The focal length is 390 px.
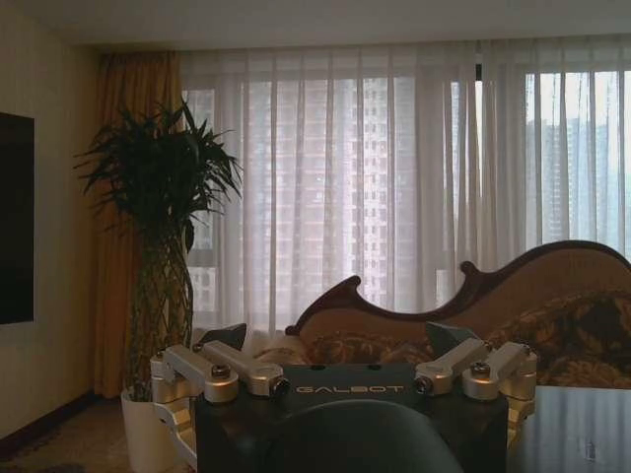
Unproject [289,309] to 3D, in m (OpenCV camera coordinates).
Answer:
(-0.180, 0.451, 2.558)

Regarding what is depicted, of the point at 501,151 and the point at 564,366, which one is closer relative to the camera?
the point at 564,366

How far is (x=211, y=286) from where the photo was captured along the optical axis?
2.623m

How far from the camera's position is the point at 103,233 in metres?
2.493

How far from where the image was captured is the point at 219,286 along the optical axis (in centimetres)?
261.6

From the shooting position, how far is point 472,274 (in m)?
1.908

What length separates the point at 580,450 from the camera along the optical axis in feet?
1.495

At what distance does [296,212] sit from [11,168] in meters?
1.496

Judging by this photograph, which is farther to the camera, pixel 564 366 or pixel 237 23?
pixel 237 23

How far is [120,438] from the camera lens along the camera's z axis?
6.816ft

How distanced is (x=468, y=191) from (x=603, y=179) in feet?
2.758

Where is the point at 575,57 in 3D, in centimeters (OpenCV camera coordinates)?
(165.2, -117.5, 245.6)

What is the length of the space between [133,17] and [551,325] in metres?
2.516

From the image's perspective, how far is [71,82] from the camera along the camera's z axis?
90.37 inches

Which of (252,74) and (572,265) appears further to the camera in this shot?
(252,74)

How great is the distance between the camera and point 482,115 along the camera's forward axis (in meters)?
2.501

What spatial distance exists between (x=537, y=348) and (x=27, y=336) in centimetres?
248.7

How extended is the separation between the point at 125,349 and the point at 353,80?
228.3 cm

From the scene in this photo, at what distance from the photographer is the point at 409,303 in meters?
2.498

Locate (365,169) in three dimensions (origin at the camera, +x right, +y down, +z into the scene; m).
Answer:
(0.316, -0.466, 2.532)

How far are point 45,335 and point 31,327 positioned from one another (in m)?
0.123
